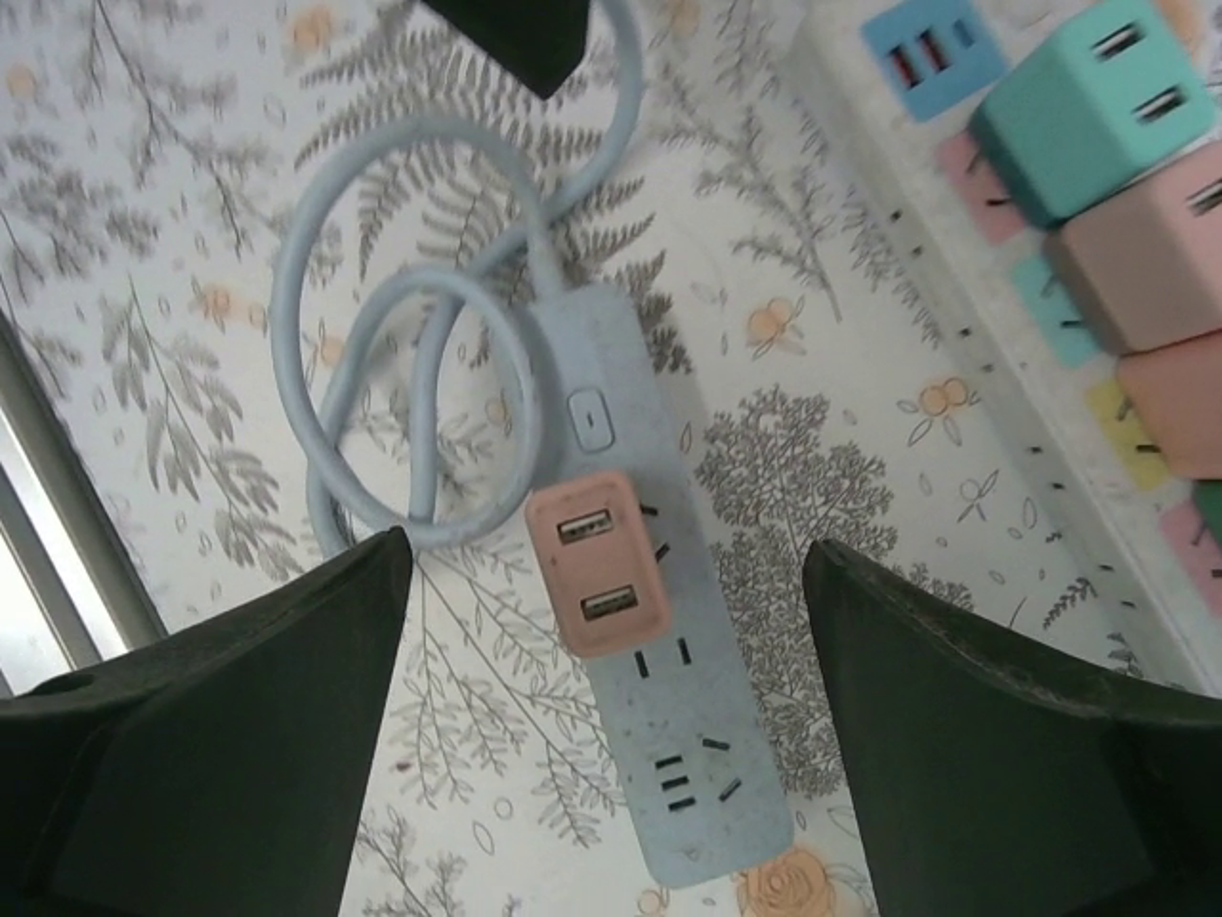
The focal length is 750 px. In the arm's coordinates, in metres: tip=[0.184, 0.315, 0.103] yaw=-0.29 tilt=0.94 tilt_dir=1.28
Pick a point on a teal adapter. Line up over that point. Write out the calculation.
Teal adapter: at (1089, 115)
Where the gripper would land: (606, 546)
Error right in the image ≈ 0.115 m
Error up in the image ≈ 0.103 m
Image right, in the arm's axes = (cos(yaw), sin(yaw)) = (cos(-0.29), sin(-0.29)) = (0.958, -0.286)
Image up, in the arm's axes = (-sin(yaw), cos(yaw)) = (0.286, 0.958)
Move = error right * image right + error up * image up = 0.115 * (0.958, -0.286) + 0.103 * (0.286, 0.958) = (0.140, 0.066) m
Goal = tip + move = (0.184, 0.315) + (0.140, 0.066) = (0.324, 0.381) m
Length of the move = sqrt(0.140^2 + 0.066^2) = 0.155 m
Lined up to begin with (within 0.02 m)? 0.155 >= 0.02, so no
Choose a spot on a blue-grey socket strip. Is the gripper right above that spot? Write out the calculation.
Blue-grey socket strip: at (669, 767)
Where the gripper would land: (606, 546)
Error right in the image ≈ 0.018 m
Error up in the image ≈ -0.064 m
Image right, in the arm's axes = (cos(yaw), sin(yaw)) = (cos(-0.29), sin(-0.29)) = (0.958, -0.286)
Image up, in the arm's axes = (-sin(yaw), cos(yaw)) = (0.286, 0.958)
Move = error right * image right + error up * image up = 0.018 * (0.958, -0.286) + (-0.064) * (0.286, 0.958) = (-0.001, -0.066) m
Goal = tip + move = (0.184, 0.315) + (-0.001, -0.066) = (0.183, 0.249) m
Length of the move = sqrt((-0.001)^2 + (-0.066)^2) = 0.066 m
Lined up (within 0.02 m)? 0.066 >= 0.02, so no
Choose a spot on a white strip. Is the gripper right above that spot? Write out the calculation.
White strip: at (692, 732)
Where the gripper would land: (606, 546)
Error right in the image ≈ 0.025 m
Error up in the image ≈ -0.055 m
Image right, in the arm's axes = (cos(yaw), sin(yaw)) = (cos(-0.29), sin(-0.29)) = (0.958, -0.286)
Image up, in the arm's axes = (-sin(yaw), cos(yaw)) = (0.286, 0.958)
Move = error right * image right + error up * image up = 0.025 * (0.958, -0.286) + (-0.055) * (0.286, 0.958) = (0.008, -0.060) m
Goal = tip + move = (0.184, 0.315) + (0.008, -0.060) = (0.192, 0.255) m
Length of the move = sqrt(0.008^2 + (-0.060)^2) = 0.061 m
Lined up (within 0.02 m)? 0.061 >= 0.02, so no
